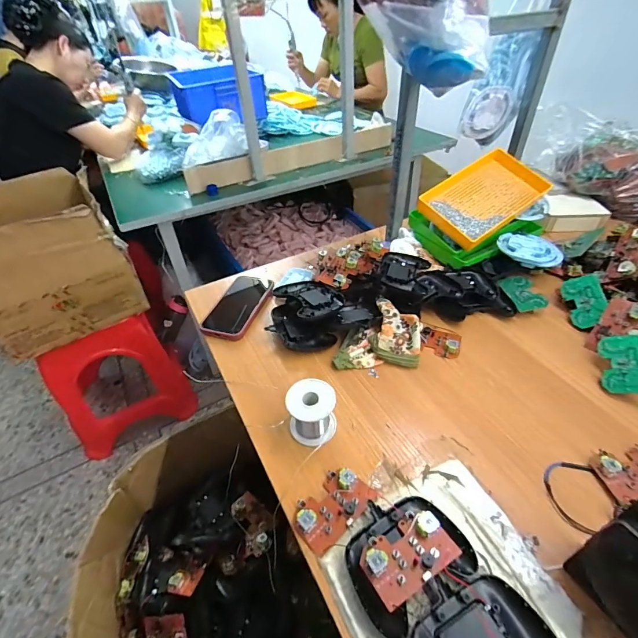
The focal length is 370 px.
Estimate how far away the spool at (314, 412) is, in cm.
48.4
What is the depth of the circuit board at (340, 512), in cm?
41.9
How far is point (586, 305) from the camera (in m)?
0.63
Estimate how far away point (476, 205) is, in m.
0.75
